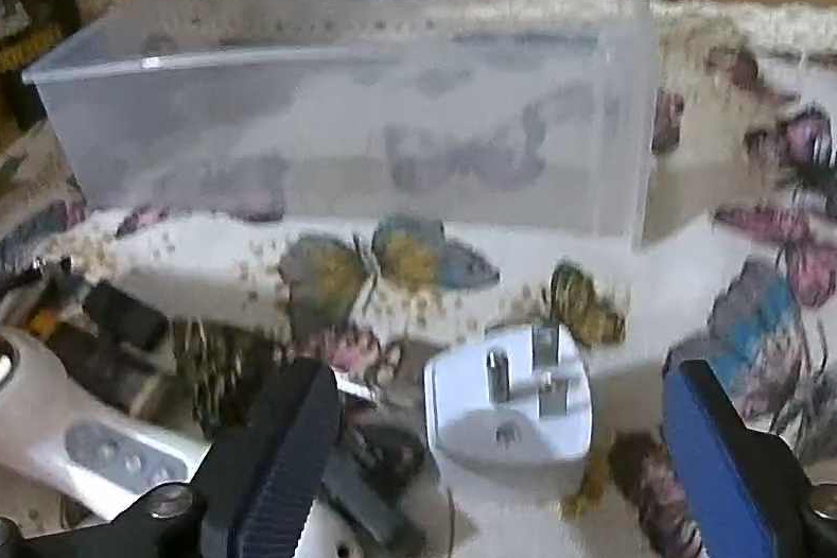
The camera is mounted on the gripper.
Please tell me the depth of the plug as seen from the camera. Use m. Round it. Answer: 0.14
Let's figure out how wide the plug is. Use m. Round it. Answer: 0.04
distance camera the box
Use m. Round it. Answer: 0.21
